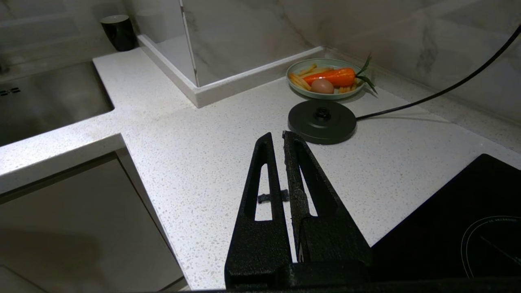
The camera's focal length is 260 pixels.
Prompt: Before I pick it up, is the round base disc at pixel <320, 119> wider than 80 millimetres?
Response: Yes

Prompt: Quick one: the cooktop at pixel <454, 240> or the round base disc at pixel <320, 119>, which is farther out from the camera?
Response: The round base disc

